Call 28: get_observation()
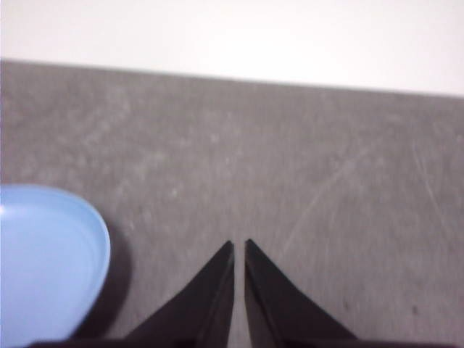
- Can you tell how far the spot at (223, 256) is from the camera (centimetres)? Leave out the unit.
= 10.7
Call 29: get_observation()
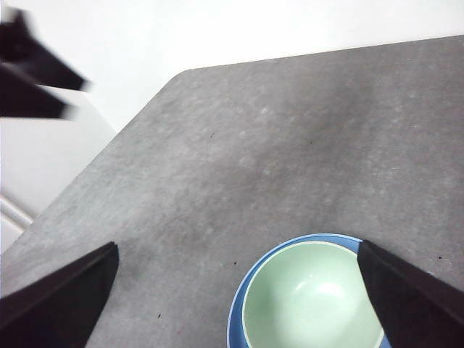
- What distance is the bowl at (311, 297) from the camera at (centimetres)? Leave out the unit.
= 37.1
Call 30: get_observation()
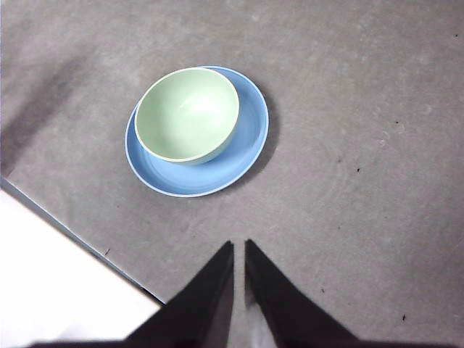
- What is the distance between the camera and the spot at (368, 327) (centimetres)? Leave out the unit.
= 33.7
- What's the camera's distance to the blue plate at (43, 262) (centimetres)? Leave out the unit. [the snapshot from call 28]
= 26.8
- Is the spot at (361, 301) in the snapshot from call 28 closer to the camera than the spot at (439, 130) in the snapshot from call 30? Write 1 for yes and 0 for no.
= 1
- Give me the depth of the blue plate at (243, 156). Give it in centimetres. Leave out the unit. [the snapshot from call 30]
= 43.4
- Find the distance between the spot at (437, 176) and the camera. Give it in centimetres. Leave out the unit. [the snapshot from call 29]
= 41.4
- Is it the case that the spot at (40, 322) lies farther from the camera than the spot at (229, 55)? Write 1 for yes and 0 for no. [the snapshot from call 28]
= 0
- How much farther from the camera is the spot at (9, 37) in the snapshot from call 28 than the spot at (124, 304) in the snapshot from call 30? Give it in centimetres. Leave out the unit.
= 30.2
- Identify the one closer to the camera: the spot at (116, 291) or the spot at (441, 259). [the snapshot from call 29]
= spot at (441, 259)
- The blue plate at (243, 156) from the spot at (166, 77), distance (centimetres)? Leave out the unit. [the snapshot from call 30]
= 14.8
